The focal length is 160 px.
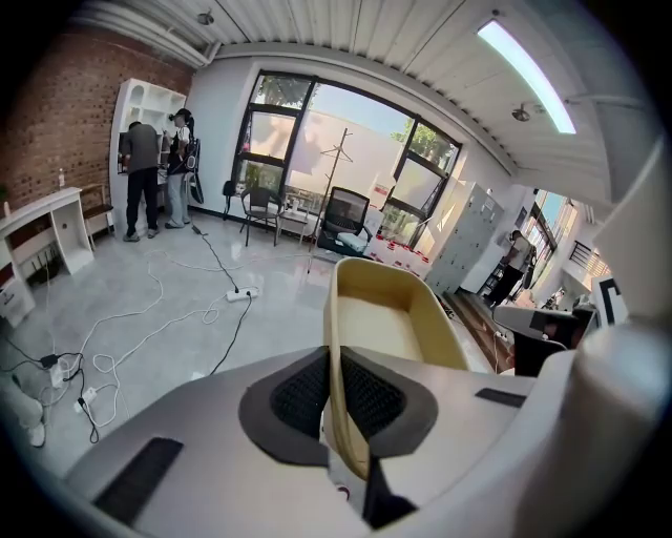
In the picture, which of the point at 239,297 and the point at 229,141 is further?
the point at 229,141

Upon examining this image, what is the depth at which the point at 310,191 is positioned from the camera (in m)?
2.31

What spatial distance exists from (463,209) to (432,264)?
35.53 inches

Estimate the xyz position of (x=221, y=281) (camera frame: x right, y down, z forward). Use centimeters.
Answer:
(-92.7, 6.3, 116.6)

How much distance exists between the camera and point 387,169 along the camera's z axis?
2.09 metres

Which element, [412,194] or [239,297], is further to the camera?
[412,194]

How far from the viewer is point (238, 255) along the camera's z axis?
1.54 metres

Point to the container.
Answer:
(395, 322)

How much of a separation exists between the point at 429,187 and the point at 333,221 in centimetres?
192.3

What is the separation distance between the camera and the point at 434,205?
7.504ft

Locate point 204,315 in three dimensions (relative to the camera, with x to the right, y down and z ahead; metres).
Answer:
(-0.846, 0.281, 0.862)

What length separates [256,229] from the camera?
2225 millimetres

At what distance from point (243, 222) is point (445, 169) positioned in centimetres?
345.1

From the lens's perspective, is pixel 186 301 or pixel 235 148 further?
pixel 235 148

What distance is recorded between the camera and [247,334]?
89.4 centimetres

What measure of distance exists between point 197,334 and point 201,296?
335 mm

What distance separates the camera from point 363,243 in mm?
1612

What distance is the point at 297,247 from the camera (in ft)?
7.04
